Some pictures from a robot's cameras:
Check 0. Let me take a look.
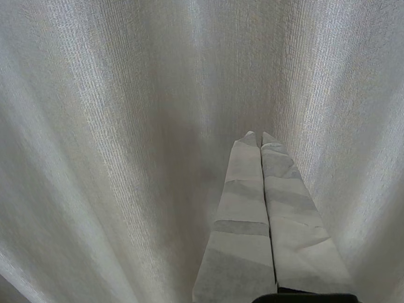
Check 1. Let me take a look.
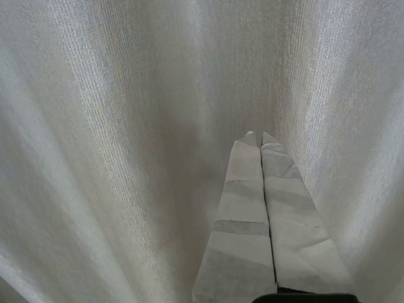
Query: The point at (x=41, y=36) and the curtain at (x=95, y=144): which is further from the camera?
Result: The curtain at (x=95, y=144)
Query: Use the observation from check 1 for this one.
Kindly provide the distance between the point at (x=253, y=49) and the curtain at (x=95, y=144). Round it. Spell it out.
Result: Thirty-one centimetres
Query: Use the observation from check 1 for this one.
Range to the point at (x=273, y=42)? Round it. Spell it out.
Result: Forty-three centimetres
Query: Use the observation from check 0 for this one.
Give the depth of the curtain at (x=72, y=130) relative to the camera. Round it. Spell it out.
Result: Fifty-eight centimetres
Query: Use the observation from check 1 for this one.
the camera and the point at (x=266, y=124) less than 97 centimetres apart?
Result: Yep
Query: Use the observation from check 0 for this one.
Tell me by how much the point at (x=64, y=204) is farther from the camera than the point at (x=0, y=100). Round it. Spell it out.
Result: Fifteen centimetres
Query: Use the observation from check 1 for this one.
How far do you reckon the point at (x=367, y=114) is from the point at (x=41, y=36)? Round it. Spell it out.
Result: Fifty centimetres
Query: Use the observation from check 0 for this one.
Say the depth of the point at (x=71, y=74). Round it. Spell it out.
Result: Fifty-one centimetres
